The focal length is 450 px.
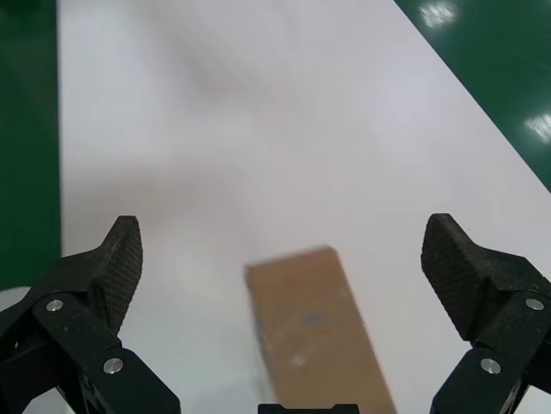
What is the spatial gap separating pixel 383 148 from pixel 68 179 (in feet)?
1.37

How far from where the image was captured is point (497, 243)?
1.642 feet

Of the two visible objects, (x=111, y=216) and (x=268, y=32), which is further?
(x=268, y=32)

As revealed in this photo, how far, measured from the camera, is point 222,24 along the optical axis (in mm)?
735

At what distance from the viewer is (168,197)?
0.56m

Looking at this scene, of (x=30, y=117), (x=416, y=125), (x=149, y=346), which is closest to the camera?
(x=149, y=346)

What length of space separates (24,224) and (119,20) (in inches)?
25.09

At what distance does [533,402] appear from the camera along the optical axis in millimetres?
410

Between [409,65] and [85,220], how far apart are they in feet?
1.66

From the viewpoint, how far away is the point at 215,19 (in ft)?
2.44

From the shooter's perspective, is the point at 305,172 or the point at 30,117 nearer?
the point at 305,172

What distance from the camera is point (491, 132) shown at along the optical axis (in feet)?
1.94

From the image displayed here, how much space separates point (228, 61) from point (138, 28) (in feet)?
0.61

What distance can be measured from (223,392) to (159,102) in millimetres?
416

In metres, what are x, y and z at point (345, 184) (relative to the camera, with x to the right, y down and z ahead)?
(0.086, -0.029, 0.555)

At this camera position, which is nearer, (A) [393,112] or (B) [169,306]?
(B) [169,306]

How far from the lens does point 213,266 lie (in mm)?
505

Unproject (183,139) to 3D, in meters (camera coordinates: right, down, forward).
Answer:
(-0.127, -0.094, 0.608)

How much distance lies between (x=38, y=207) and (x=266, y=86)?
801 millimetres

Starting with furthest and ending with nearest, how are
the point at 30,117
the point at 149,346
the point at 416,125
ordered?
the point at 30,117, the point at 416,125, the point at 149,346

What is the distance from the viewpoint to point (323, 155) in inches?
22.87

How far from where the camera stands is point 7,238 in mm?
1094

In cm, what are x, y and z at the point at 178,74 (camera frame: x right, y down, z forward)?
(-14.9, -20.3, 67.6)
